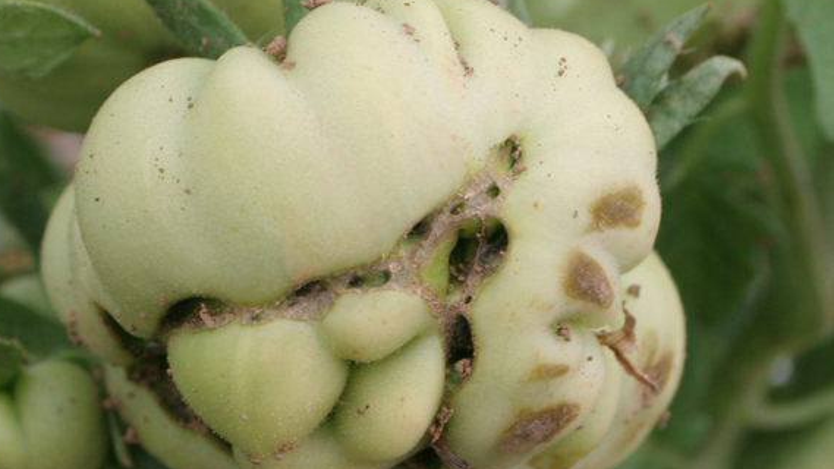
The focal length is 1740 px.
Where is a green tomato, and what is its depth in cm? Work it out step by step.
Position in the image: (383, 257)
Opposite edges: (57, 217), (677, 296)
Apparent size = √((677 − 57)² + (296 − 217)²) = 625 px
Physical size ≈ 8.2 cm
Distance from the camera = focal length × physical size ÷ apparent size = 1740 × 8.2 ÷ 625 = 22.8 cm
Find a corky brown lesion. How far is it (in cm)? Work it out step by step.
Position in the image: (537, 428)
Opposite edges: (497, 447), (578, 406)
Apparent size = √((578 − 497)² + (447 − 406)²) = 91 px
Physical size ≈ 1.2 cm
Distance from the camera = focal length × physical size ÷ apparent size = 1740 × 1.2 ÷ 91 = 22.9 cm
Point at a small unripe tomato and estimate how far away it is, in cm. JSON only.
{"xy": [41, 431], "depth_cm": 26.9}
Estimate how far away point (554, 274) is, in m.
0.227
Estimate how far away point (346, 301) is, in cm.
22.5
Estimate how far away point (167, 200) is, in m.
0.228
